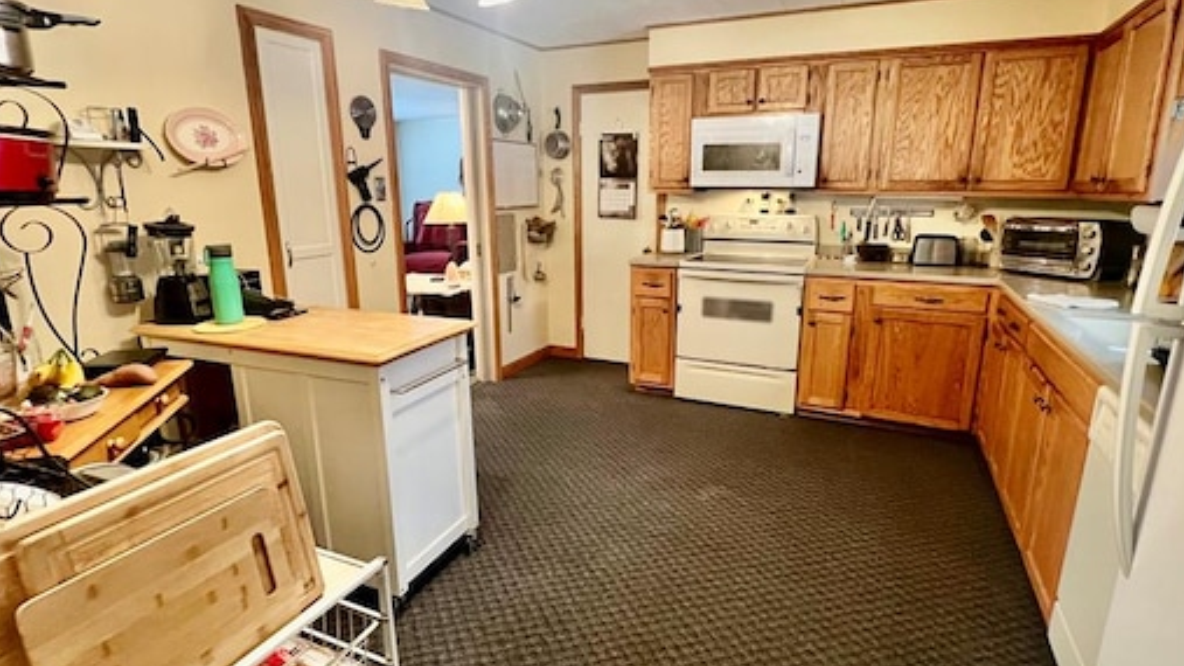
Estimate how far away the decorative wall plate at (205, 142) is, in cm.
237.1
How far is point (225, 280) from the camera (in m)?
2.111
